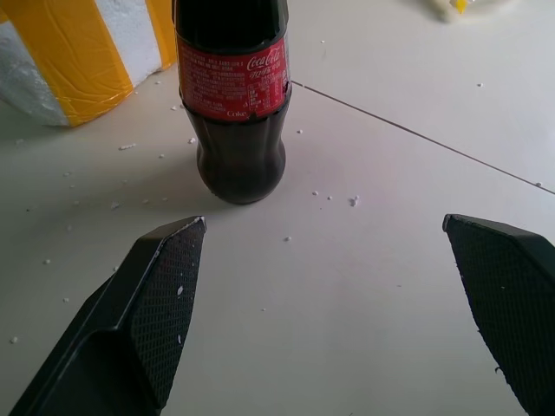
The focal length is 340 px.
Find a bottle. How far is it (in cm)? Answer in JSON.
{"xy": [231, 42], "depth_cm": 13.2}
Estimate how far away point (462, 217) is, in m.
0.095
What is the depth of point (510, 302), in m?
0.072
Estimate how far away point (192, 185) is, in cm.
23.0
